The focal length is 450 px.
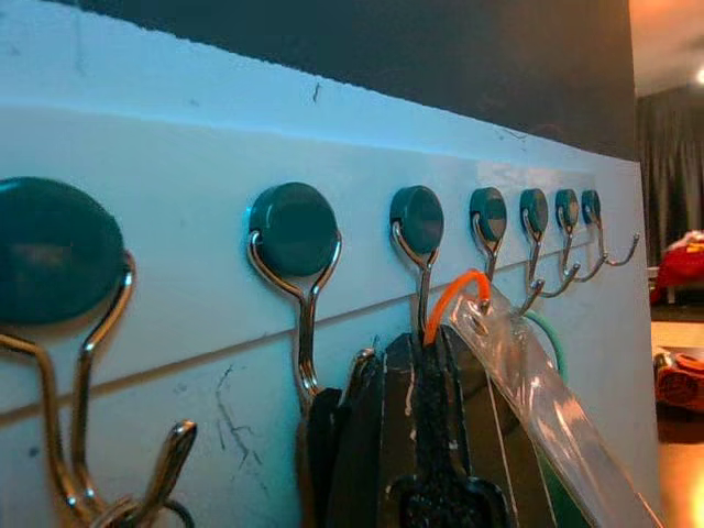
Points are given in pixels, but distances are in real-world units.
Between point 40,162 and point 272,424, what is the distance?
0.064m

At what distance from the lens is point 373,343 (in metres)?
0.103

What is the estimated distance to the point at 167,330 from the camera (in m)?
0.079

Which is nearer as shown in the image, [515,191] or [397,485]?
[397,485]

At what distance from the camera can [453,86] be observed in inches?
6.21

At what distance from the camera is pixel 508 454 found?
0.073 m

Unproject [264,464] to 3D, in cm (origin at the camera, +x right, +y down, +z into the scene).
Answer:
(-1.9, 4.2, 9.3)

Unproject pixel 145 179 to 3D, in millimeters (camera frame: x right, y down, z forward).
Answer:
(-36, -14, 76)

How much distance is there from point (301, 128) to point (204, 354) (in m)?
0.054

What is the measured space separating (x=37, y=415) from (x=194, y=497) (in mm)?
32

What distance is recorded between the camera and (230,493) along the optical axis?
88 millimetres

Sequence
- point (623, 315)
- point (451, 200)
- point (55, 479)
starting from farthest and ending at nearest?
point (623, 315) > point (451, 200) > point (55, 479)

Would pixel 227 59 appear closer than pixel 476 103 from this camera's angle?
Yes

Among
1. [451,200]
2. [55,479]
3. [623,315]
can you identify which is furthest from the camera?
[623,315]

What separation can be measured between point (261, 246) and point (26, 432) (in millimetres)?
47

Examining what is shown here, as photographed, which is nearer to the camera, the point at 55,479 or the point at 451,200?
the point at 55,479

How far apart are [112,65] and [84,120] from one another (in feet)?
0.038

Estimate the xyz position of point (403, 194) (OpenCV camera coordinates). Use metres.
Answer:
(0.013, -0.020, 0.127)

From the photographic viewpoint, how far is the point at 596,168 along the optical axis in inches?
10.64

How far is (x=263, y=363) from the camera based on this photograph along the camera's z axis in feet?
0.306

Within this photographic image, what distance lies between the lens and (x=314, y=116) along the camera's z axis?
4.20 inches

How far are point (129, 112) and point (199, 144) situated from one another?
0.50 inches

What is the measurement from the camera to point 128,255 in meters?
0.074
